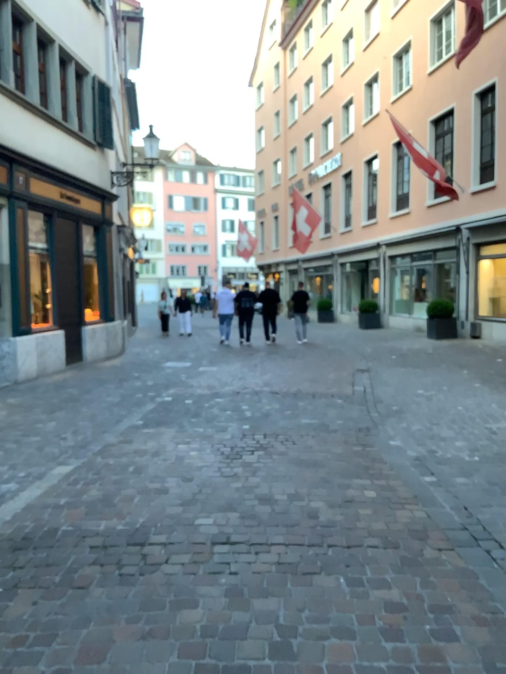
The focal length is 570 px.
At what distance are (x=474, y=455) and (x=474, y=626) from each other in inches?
96.1

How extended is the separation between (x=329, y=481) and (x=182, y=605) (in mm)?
1793

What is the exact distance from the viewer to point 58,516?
3.43 meters

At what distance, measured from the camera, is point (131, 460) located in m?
4.46

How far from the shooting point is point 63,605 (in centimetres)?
241

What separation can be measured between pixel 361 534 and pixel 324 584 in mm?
620

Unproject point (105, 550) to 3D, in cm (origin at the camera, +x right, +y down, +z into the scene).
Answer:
(-76, 114, 293)

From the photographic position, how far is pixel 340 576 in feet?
8.63

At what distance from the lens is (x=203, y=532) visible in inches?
123

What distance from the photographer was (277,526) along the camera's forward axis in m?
3.19

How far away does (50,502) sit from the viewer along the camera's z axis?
144 inches

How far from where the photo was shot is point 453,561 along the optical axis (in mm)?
2836

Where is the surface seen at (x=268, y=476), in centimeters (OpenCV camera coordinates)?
(12, 105, 406)

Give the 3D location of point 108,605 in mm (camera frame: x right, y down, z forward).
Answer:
(-607, 1165, 2395)

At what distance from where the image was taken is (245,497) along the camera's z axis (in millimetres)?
3639
